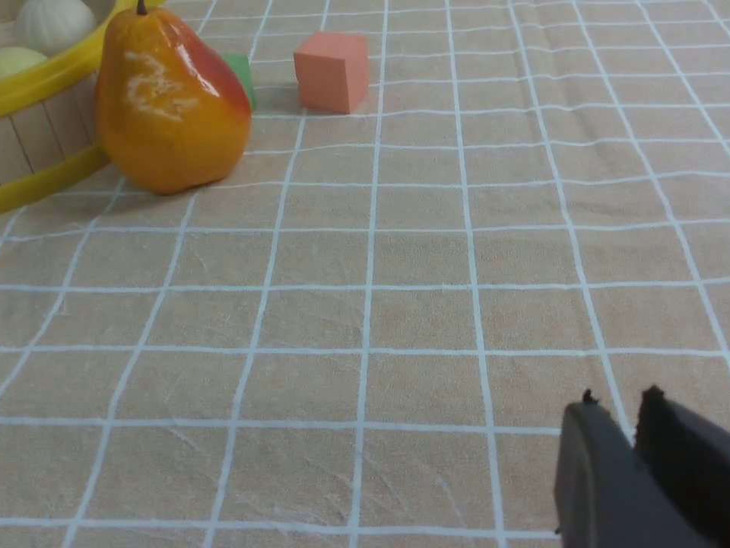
Input: Depth-wise, point (33, 57) or point (569, 496): which comes first?
Output: Point (569, 496).
Input: Please report the distance between the lens and point (0, 278). Roughly is fine.
Output: Approx. 335 millimetres.
Input: is the camera less than 200 millimetres away from point (602, 100)
Answer yes or no.
Output: No.
Input: Any idea how far point (319, 178) is from point (569, 496)? Roughly is fine.
Output: Approx. 305 millimetres.
Input: More than 100 millimetres between the camera and point (249, 508)? Answer yes or no.
Output: Yes.
Input: Looking at this photo, what's the depth of point (290, 314)? Roughly is fine.
Output: Approx. 305 millimetres.
Input: Along the viewing direction, how far away is point (319, 178)? Roughly is fine.
Output: Approx. 383 millimetres.
